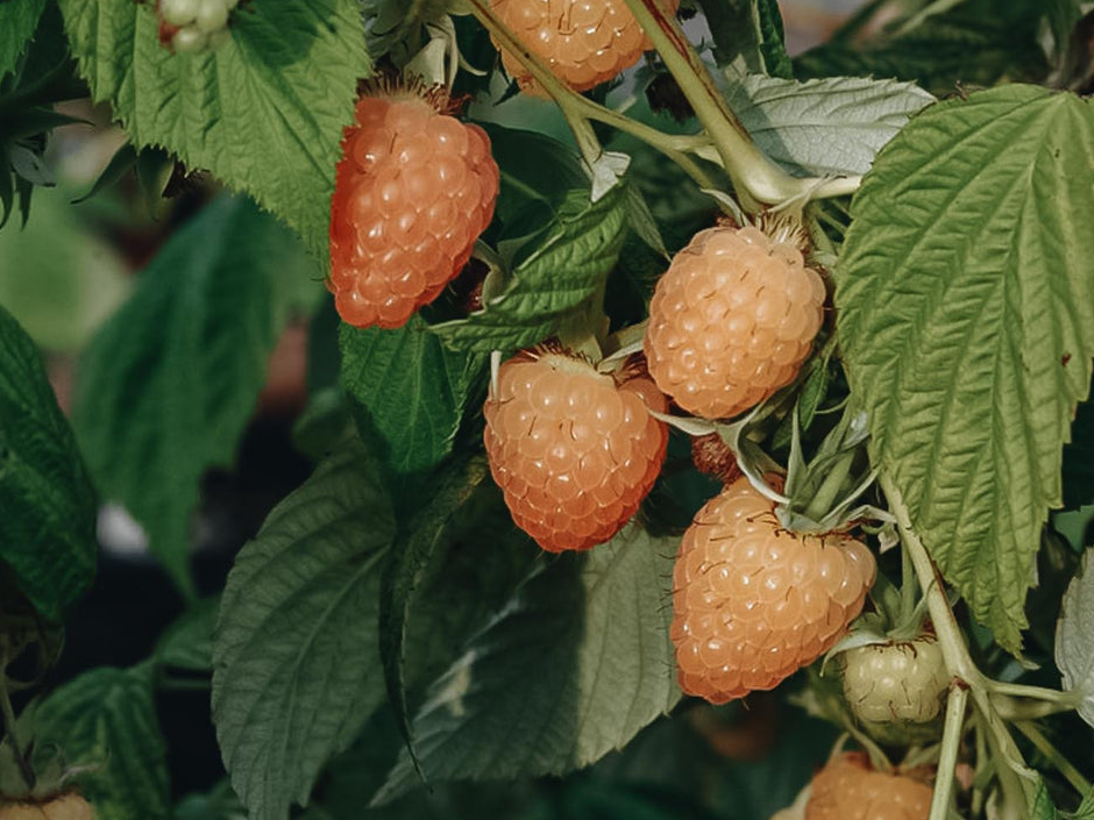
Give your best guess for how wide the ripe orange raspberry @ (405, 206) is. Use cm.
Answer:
Measured across, the ripe orange raspberry @ (405, 206) comes to 1.6 cm.
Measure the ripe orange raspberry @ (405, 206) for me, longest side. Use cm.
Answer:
At full length, the ripe orange raspberry @ (405, 206) measures close to 2.4 cm.
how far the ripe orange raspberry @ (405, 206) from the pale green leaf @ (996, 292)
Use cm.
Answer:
Between the ripe orange raspberry @ (405, 206) and the pale green leaf @ (996, 292), the distance is 6.0 cm.
